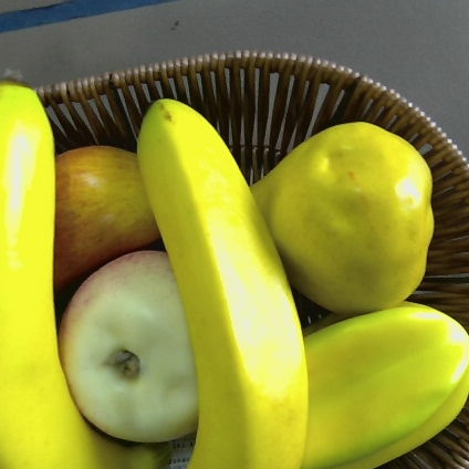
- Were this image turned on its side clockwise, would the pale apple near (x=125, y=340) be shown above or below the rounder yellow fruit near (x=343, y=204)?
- Above.
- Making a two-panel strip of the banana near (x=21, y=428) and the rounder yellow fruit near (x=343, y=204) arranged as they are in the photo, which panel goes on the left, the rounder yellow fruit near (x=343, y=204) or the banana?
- The banana.
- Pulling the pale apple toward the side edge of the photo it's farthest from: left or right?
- Right.
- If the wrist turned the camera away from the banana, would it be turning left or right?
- Right.
